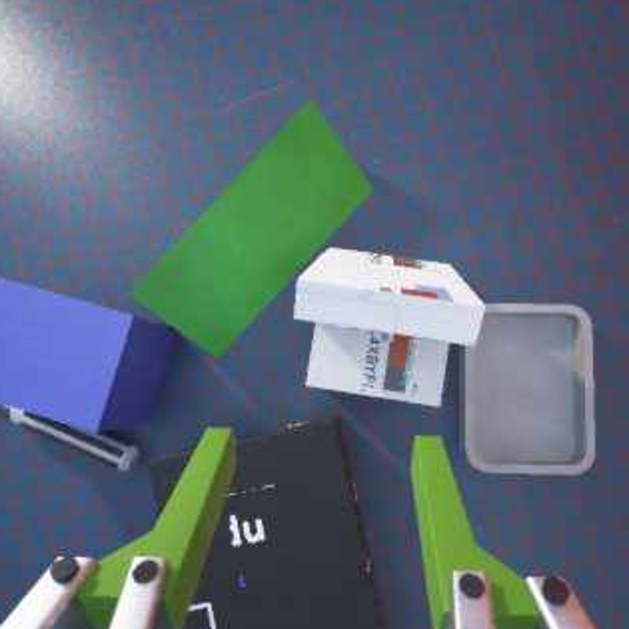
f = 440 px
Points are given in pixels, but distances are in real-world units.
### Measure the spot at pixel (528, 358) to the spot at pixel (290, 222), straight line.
16.1 centimeters.

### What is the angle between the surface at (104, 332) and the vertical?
90°.

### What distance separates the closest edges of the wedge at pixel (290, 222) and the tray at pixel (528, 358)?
9.4 centimeters.

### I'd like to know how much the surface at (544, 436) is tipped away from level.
0°.

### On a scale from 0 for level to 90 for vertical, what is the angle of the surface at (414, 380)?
0°.

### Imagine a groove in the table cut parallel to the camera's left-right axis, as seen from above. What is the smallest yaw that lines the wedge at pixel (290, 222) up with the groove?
47°.

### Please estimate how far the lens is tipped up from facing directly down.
11°.

